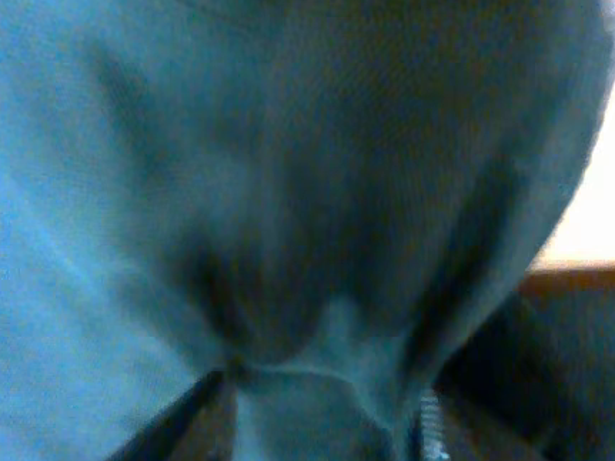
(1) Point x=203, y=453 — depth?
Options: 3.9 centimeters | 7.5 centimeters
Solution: 7.5 centimeters
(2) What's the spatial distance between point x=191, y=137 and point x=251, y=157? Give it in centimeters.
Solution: 1.3 centimeters
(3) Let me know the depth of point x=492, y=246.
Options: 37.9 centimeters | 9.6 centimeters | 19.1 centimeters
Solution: 9.6 centimeters
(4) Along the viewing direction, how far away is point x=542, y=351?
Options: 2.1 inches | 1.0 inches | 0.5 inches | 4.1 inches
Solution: 4.1 inches
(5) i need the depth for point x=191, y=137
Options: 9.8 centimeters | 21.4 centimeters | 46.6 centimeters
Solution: 9.8 centimeters
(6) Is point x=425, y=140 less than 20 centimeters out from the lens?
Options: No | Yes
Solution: Yes
